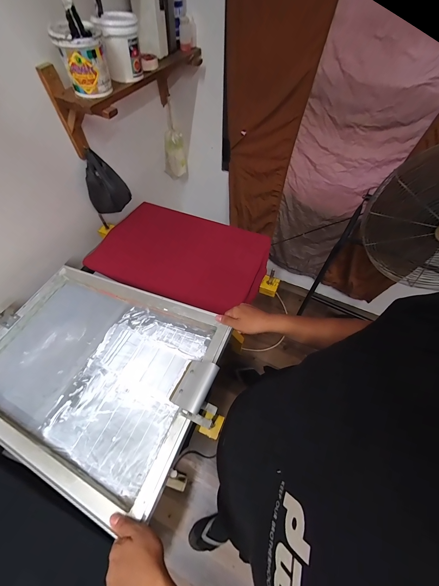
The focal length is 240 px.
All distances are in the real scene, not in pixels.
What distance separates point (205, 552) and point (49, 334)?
3.941 ft

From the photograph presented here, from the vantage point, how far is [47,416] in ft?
1.86

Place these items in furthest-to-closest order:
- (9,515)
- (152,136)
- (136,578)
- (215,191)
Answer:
(215,191) → (152,136) → (9,515) → (136,578)

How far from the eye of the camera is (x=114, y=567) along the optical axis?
1.176ft

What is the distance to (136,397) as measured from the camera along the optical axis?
564 millimetres

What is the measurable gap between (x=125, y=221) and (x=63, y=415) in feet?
2.36

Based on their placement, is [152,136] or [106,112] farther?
[152,136]

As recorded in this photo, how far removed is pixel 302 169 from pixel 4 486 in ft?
5.24

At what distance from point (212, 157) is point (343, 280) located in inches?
43.79

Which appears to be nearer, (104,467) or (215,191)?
(104,467)

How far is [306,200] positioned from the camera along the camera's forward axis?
3.956ft

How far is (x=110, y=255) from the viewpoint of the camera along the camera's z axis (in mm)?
913

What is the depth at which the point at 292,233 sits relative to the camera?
4.590ft

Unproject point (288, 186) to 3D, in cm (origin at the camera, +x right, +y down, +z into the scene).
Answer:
(34.9, -54.2, 120.1)

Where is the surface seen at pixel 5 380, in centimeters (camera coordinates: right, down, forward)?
(-58.1, 23.9, 64.0)

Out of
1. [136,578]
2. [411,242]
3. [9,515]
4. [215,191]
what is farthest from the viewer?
[215,191]

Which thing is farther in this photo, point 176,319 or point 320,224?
point 320,224

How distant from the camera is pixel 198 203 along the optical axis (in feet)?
5.00

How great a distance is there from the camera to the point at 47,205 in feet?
3.10

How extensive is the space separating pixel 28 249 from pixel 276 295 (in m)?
1.44

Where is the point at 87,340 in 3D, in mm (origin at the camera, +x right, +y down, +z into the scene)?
(-382, 137, 679)

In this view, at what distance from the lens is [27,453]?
50.7 cm

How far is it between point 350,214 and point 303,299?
0.72 meters
